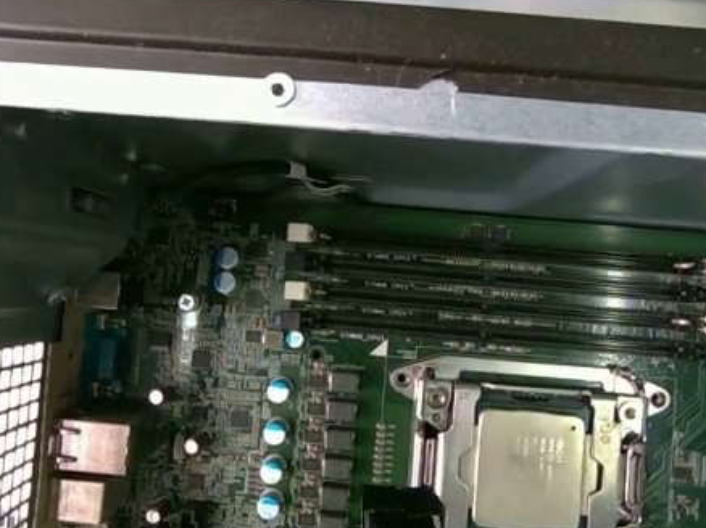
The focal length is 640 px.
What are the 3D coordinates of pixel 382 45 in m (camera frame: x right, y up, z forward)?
(0.004, 0.031, 0.089)

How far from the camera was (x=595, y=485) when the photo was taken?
0.750ft

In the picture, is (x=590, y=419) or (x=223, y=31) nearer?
(x=223, y=31)

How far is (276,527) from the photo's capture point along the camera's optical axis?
0.771 ft

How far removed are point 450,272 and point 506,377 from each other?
0.142 feet

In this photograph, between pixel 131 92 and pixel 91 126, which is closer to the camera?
pixel 131 92

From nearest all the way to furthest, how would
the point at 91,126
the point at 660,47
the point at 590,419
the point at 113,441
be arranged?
the point at 660,47, the point at 91,126, the point at 113,441, the point at 590,419

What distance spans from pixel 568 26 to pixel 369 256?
153 millimetres

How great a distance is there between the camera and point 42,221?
0.141m

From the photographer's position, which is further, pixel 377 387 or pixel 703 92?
pixel 377 387

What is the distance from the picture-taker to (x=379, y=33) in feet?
0.292

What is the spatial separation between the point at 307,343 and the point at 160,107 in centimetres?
15.6

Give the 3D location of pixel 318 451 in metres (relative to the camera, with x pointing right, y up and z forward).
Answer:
(-0.013, -0.069, 0.236)

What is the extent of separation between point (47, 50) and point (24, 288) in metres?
0.082

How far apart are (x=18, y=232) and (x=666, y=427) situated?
222 mm

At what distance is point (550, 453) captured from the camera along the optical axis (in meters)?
0.227

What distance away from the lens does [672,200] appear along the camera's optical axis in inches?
7.31

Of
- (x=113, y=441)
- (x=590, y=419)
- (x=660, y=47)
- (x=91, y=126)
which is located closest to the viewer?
(x=660, y=47)

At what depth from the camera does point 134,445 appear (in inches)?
8.44

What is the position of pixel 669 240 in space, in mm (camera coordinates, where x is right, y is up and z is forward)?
(117, 9, 235)

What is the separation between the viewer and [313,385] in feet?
0.775

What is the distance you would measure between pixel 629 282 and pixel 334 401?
117mm

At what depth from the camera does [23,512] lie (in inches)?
7.74
